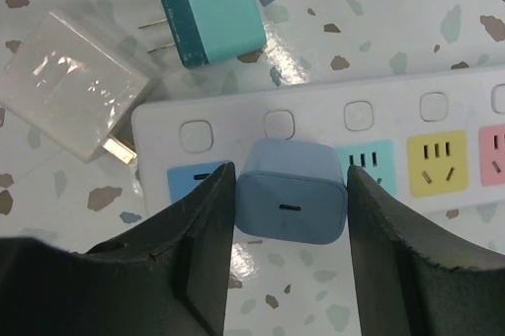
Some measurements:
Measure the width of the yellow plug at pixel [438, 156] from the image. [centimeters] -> Best guess: 3.4cm.
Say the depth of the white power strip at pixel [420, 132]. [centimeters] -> It's 20.9cm away.
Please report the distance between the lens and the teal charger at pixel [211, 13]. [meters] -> The teal charger at pixel [211, 13] sits about 0.191m away.
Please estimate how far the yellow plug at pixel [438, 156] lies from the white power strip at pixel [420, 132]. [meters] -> Somewhere around 0.017m.
